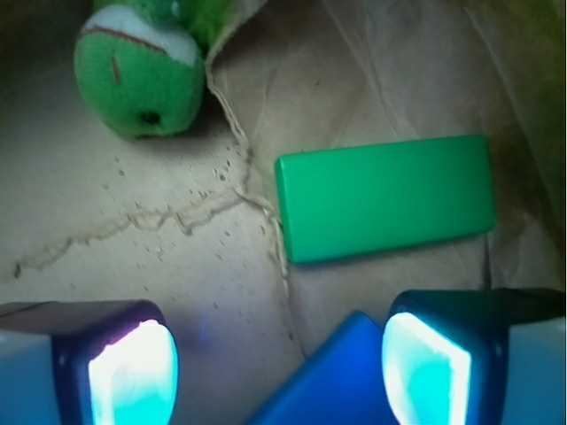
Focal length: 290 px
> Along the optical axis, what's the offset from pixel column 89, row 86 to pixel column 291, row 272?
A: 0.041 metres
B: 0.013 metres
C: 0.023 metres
C
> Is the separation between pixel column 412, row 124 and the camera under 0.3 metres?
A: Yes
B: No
A
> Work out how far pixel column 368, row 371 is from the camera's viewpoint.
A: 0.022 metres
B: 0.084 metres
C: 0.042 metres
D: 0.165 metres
B
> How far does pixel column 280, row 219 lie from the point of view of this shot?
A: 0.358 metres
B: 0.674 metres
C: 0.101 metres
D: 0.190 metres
C
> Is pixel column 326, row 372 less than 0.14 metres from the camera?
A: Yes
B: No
A
